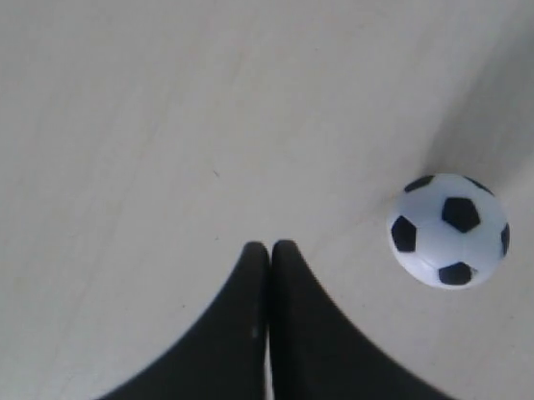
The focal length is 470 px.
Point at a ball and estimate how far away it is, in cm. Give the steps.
Position in the image: (448, 230)
Endpoints: (415, 277), (481, 184)
Size in pixels = √((481 − 415)² + (277 − 184)²) = 114 px
Physical size ≈ 3.4 cm
Depth = focal length × physical size / size in pixels = 470 × 3.4 / 114 = 14.0 cm
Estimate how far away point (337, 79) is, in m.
0.161
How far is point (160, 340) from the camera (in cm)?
18.9
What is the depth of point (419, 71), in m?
0.157
